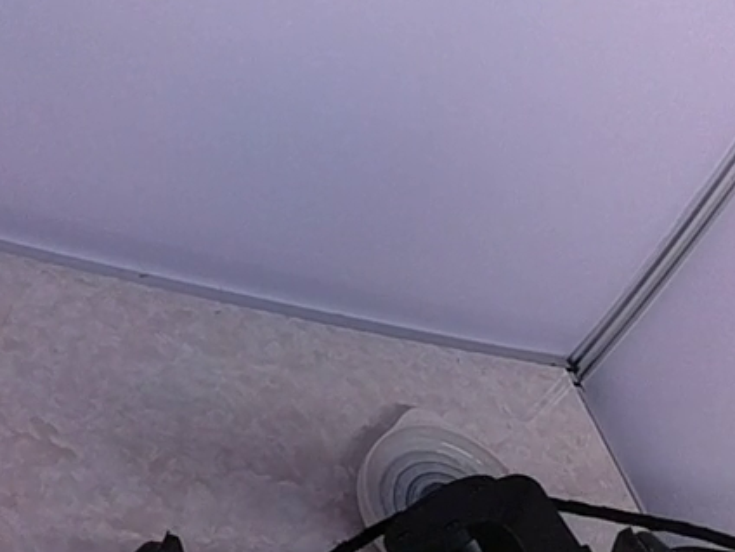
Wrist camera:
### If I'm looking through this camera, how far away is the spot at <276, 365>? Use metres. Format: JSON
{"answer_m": 0.613}

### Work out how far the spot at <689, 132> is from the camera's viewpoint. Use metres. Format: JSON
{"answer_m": 0.682}

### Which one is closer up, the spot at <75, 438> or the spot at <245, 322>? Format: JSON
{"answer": "spot at <75, 438>"}

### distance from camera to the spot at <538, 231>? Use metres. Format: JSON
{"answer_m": 0.736}

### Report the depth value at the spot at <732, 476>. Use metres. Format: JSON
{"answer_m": 0.638}

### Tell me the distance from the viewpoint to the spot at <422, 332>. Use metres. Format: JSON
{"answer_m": 0.791}

